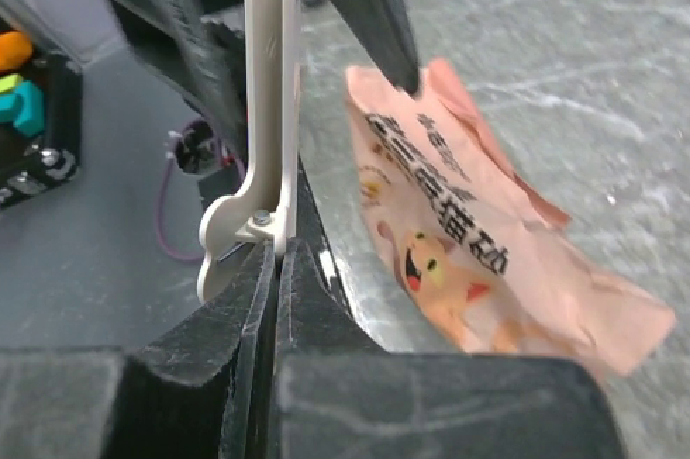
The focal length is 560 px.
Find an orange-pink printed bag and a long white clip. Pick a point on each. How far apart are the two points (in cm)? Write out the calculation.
Orange-pink printed bag: at (478, 249), depth ≈ 34.3 cm
Long white clip: at (261, 211), depth ≈ 14.7 cm
Offset across the image ≈ 12.5 cm
Depth offset = 34.3 - 14.7 = 19.6 cm
Distance = √(offset across the image² + depth offset²) = √(12.5² + 19.6²) = 23.2 cm
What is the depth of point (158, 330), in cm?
58.6
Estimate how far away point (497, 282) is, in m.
0.342
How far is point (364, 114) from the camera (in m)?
0.431
